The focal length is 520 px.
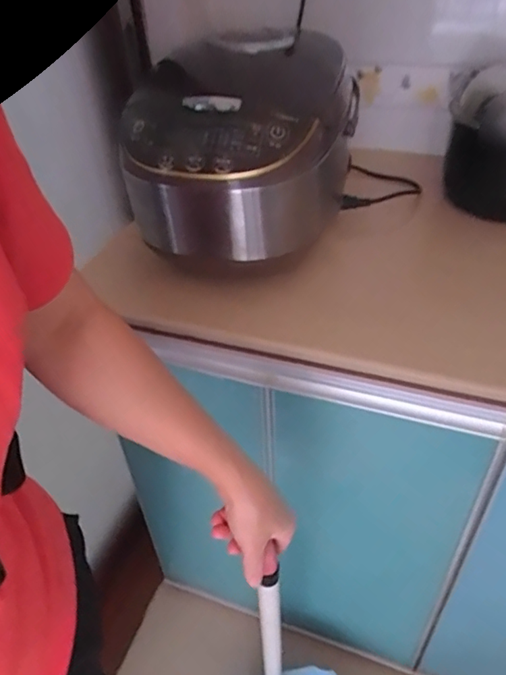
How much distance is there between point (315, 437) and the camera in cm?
106.6

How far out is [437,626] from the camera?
1003 mm

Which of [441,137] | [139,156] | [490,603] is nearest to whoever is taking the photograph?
[139,156]

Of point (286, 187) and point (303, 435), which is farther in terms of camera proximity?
point (303, 435)

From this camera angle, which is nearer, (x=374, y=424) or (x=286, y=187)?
(x=286, y=187)

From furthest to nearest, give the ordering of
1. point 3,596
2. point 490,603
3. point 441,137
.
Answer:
point 490,603
point 441,137
point 3,596

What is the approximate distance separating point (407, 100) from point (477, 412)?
0.66 metres

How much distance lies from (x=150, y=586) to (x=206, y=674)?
21.3cm

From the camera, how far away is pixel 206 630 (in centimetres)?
110.4

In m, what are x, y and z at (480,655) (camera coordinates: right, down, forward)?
(0.423, 0.591, 0.967)

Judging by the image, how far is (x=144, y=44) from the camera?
36.09 inches

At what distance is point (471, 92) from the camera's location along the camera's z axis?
31.69 inches

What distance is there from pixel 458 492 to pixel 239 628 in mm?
553

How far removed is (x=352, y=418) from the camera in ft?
3.28

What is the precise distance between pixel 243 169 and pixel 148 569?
3.175 feet

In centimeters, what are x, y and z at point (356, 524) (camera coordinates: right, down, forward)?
(21.1, 38.0, 105.7)

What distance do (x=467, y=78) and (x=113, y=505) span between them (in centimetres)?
110.2

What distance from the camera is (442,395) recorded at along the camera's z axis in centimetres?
55.0

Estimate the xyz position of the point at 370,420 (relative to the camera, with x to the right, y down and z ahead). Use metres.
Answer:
(0.222, 0.158, 0.983)

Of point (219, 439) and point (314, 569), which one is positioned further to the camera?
point (314, 569)

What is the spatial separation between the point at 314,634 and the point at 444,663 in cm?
25.6

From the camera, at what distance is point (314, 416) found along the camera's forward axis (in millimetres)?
1055

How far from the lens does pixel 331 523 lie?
3.555 ft
